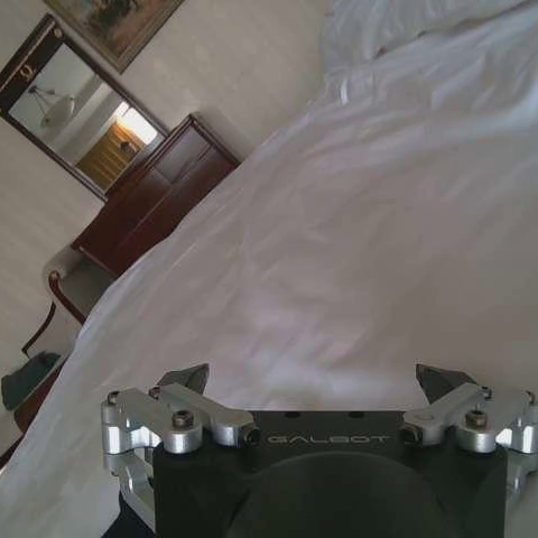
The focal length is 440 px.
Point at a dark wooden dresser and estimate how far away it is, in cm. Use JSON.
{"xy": [168, 184], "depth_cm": 273.5}
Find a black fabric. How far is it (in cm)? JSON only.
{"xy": [19, 383], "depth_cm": 321.9}
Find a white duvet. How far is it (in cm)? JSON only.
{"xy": [452, 212], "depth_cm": 29.9}
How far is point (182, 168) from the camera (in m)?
2.711
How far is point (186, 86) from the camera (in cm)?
295.5
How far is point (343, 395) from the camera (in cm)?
25.9
